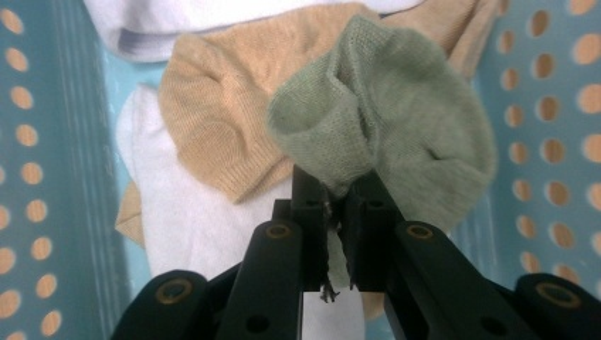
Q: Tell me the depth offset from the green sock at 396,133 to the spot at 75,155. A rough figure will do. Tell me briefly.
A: Roughly 4 centimetres.
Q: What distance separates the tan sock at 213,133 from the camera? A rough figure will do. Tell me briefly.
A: 12 centimetres or so.
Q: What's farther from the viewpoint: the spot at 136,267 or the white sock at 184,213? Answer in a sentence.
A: The spot at 136,267 is deeper.
